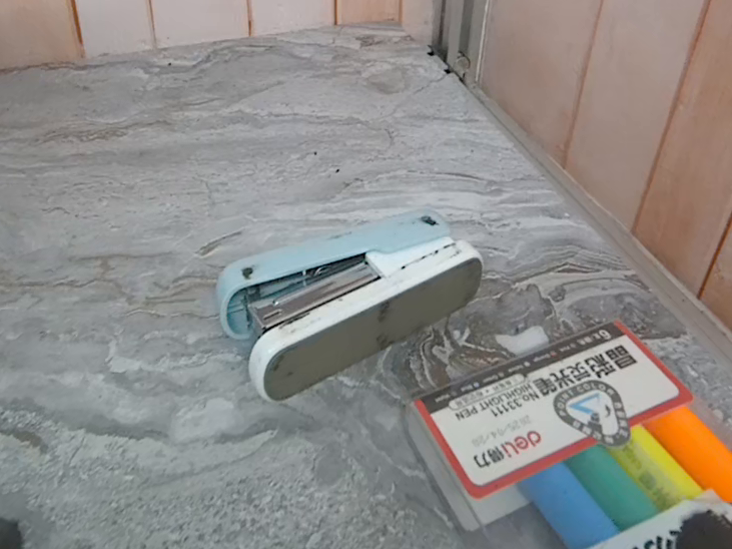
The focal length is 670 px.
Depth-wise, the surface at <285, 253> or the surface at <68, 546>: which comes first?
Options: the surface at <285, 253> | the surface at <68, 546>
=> the surface at <68, 546>
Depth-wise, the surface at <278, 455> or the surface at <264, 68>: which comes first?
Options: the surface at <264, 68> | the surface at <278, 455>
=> the surface at <278, 455>
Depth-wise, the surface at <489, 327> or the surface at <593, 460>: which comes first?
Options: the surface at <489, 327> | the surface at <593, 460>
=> the surface at <593, 460>
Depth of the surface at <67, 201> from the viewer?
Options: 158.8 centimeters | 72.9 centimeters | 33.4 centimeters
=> 33.4 centimeters
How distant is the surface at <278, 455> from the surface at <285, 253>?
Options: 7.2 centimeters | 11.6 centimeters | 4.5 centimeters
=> 7.2 centimeters
